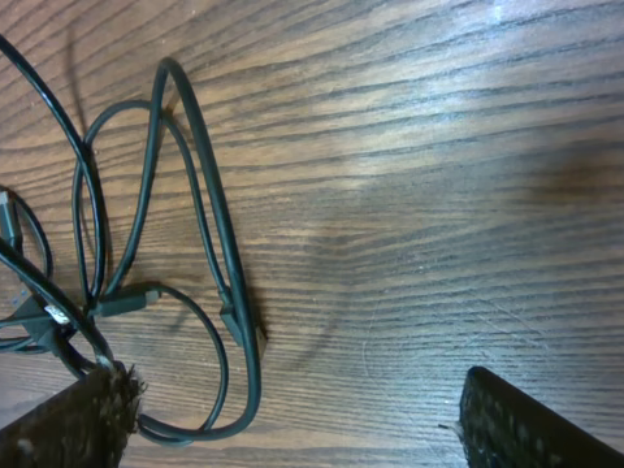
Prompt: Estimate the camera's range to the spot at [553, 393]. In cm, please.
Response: 14 centimeters

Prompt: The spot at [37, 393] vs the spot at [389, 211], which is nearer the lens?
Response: The spot at [389, 211]

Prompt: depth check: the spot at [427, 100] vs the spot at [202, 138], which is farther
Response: The spot at [202, 138]

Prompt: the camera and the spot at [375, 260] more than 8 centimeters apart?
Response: Yes

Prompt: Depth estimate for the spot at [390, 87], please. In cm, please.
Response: 14 centimeters

